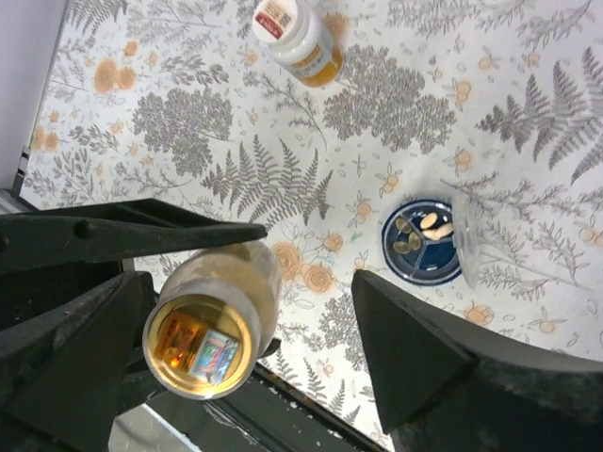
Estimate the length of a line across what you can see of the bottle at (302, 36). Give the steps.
True size ≈ 4.8 cm
Endpoints: (274, 58), (322, 21)
Apparent size = √((322 − 274)² + (58 − 21)²) = 61 px
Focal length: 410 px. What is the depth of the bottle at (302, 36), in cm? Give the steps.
Distance from the camera = focal length × true size / apparent size = 410 × 4.8 / 61 = 32.3 cm
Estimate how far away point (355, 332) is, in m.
0.392
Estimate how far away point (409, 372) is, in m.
0.099
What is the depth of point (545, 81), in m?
0.318
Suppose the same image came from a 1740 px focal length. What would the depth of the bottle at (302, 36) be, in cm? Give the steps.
Distance from the camera = focal length × true size / apparent size = 1740 × 4.8 / 61 = 136.9 cm
